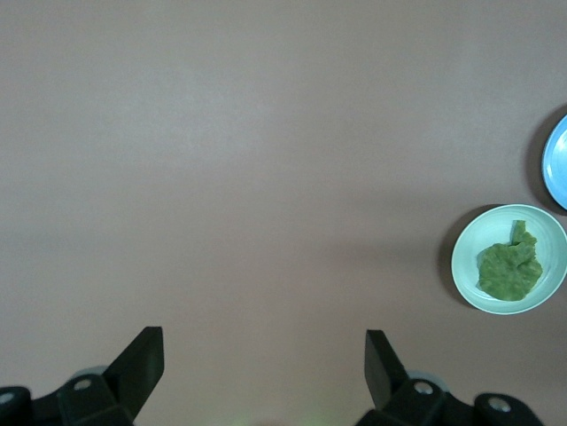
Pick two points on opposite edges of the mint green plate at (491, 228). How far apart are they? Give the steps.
Real span ≈ 19.6 cm
Edges: (509, 205), (509, 313)
Span in pixels = 313 - 205 = 108 px
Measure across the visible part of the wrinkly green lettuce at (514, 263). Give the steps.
Real span ≈ 11.3 cm
Edges: (484, 291), (534, 246)
Span in pixels = √((534 - 484)² + (291 - 246)²) = 67 px
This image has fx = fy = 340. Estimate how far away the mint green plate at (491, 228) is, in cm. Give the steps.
Distance from the camera = focal length · real span / span in pixels = 340 · 19.6 / 108 = 61.7 cm
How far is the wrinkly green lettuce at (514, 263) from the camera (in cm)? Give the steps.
Distance from the camera = focal length · real span / span in pixels = 340 · 11.3 / 67 = 57.3 cm
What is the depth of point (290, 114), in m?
0.587
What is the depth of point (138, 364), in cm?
12.7
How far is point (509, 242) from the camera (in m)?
0.603
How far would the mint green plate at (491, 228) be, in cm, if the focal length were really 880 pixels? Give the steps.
Distance from the camera = focal length · real span / span in pixels = 880 · 19.6 / 108 = 159.7 cm
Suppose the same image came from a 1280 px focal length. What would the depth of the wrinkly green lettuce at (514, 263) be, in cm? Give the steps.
Distance from the camera = focal length · real span / span in pixels = 1280 · 11.3 / 67 = 215.9 cm
